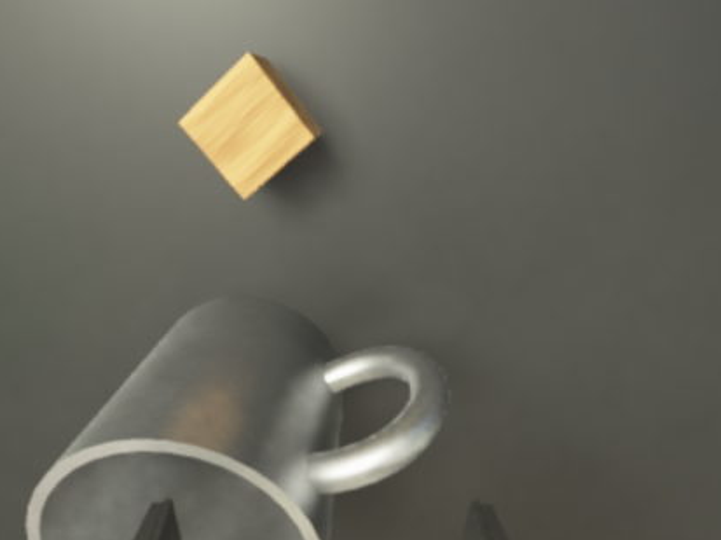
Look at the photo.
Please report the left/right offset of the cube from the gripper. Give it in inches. left: 0.7 in
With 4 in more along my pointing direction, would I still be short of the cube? no
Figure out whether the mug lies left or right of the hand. left
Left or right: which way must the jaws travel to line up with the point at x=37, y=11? left
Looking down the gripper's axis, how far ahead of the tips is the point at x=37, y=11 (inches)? 3.6 in
